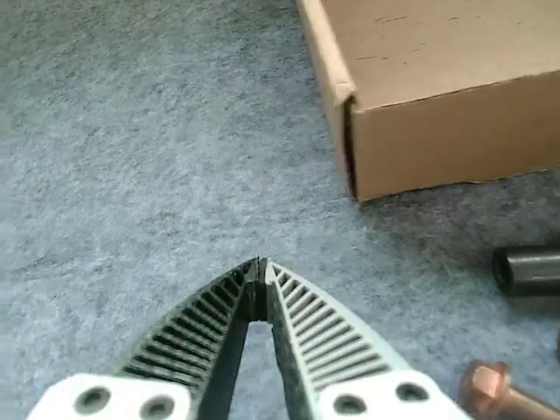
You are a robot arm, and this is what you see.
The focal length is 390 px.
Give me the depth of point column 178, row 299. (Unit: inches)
6.4 in

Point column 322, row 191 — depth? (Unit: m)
0.174 m

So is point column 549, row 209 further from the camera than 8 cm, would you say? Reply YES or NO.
YES

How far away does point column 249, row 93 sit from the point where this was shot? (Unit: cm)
21.0 cm

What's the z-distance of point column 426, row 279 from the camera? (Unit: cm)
14.7 cm

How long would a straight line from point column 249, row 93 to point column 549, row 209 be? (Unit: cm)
14.6 cm

